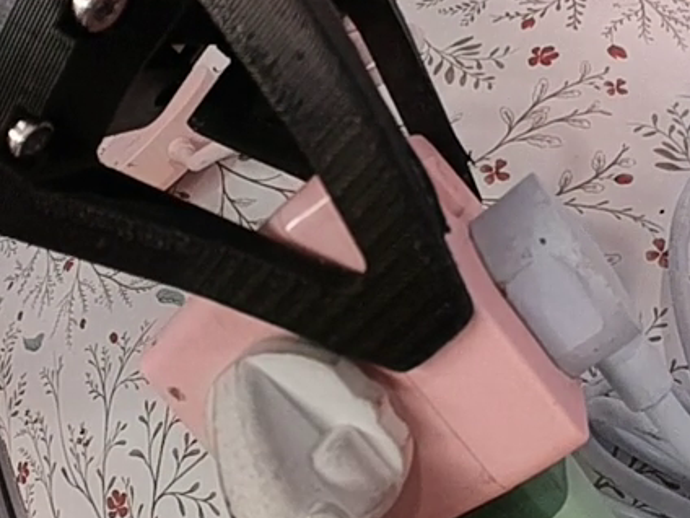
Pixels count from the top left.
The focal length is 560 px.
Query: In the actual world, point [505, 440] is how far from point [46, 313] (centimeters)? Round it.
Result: 35 cm
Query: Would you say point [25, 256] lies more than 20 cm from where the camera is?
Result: Yes
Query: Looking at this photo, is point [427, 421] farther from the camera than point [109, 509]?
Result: No
